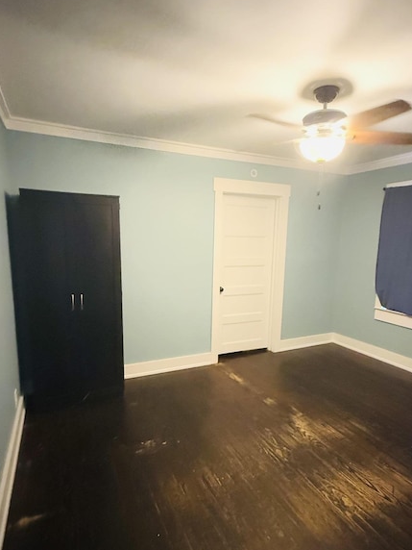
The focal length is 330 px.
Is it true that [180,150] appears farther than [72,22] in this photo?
Yes

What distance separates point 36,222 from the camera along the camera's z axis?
273cm

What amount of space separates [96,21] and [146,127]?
1.44m

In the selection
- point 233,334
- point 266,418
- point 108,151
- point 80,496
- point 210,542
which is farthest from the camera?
point 233,334

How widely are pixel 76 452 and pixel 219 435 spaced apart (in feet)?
3.48

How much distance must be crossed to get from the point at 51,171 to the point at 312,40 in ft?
8.01

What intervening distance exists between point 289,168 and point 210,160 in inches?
43.4

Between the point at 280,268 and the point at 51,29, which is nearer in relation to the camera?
the point at 51,29

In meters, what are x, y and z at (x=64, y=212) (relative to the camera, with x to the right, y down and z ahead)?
(-1.16, -0.50, 2.80)

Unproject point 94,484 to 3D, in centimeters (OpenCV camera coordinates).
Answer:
(-70, 132, 198)

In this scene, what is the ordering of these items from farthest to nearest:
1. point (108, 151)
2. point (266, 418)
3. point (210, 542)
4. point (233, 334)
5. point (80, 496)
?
point (233, 334) > point (108, 151) > point (266, 418) > point (80, 496) > point (210, 542)

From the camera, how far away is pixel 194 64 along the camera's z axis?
1.95 meters

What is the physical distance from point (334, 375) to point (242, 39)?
3.30 meters

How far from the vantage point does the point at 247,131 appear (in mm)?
3076

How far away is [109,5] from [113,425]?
2.67m

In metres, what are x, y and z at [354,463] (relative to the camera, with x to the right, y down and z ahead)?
(1.05, 1.33, 2.15)

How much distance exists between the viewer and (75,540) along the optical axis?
1.59 m

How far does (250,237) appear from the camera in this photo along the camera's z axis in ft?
13.6

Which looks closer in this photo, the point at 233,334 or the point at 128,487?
the point at 128,487

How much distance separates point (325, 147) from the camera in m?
2.17

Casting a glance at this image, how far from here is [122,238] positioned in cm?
341

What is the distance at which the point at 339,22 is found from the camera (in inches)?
60.5

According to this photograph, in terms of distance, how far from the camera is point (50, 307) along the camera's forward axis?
2.83 metres
